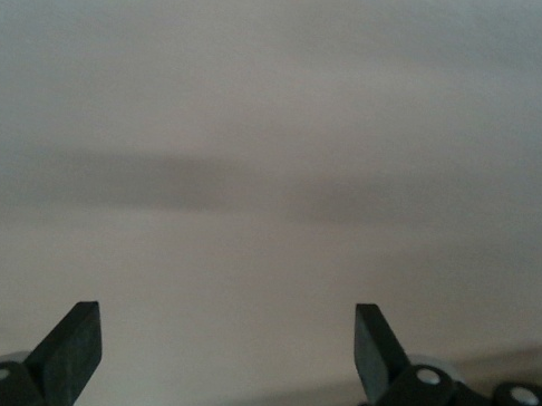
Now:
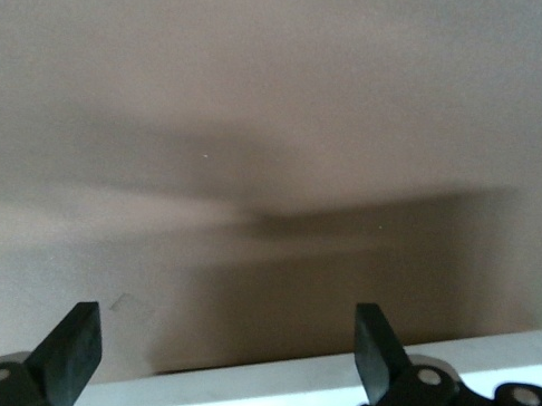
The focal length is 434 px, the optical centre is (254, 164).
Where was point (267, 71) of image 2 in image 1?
[400, 291]
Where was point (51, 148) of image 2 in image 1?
[264, 341]
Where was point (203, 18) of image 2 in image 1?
[365, 268]
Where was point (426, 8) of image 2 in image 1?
[492, 254]
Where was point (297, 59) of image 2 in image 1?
[418, 284]
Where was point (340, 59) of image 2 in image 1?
[444, 282]
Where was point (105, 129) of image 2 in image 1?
[300, 328]
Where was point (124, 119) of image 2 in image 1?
[312, 322]
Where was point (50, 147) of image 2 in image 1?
[264, 340]
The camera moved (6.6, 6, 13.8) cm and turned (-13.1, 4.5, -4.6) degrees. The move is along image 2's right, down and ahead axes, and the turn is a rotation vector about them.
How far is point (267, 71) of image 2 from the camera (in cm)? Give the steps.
In image 1: (400, 291)
Lens distortion: small
Corrected for the turn = (400, 291) rotated by (13.1, -4.5, 4.6) degrees = (352, 196)
Disparity in y = 196 - 71 = 125 px
Pixels from centre = 196 - 164 = 32 px
Depth = (focal length * move down - pixels from centre * move ahead) / disparity = (434 * 6 - 32 * 13.8) / 125 = (2604 - 441.6) / 125 = 2162.4 / 125 = 17.3 cm
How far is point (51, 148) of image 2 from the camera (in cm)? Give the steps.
In image 1: (264, 341)
Lens distortion: small
Corrected for the turn = (264, 341) rotated by (13.1, -4.5, 4.6) degrees = (221, 233)
Disparity in x = 221 - 51 = 170 px
Pixels from centre = 221 - 254 = -33 px
Depth = (focal length * move right - pixels from centre * move ahead) / disparity = (434 * 6.6 - (-33) * 13.8) / 170 = (2864.4 - (-455.4)) / 170 = 3319.8 / 170 = 19.5 cm
